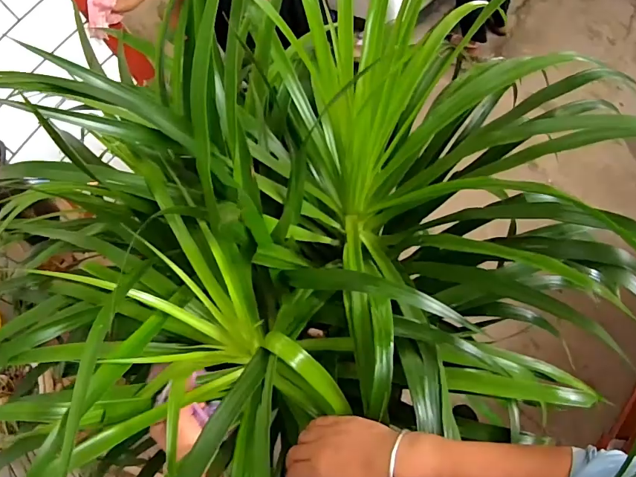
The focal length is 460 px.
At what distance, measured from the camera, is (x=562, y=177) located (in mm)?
1777

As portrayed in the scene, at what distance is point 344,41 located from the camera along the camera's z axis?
0.46 metres

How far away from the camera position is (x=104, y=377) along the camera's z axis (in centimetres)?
33.2

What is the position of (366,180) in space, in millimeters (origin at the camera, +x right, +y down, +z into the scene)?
(57, -67, 533)

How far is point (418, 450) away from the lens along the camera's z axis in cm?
36.1

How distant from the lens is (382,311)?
44.4cm

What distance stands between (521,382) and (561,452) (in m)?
0.12

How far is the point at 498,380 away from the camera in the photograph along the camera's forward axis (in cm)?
45.3

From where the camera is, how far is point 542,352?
141.3cm

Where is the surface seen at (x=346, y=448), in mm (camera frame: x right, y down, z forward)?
(32, 188, 388)

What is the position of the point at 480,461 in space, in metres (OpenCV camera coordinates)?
(0.151, 0.181, 0.346)

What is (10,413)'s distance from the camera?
13.95 inches

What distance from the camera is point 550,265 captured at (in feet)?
1.37
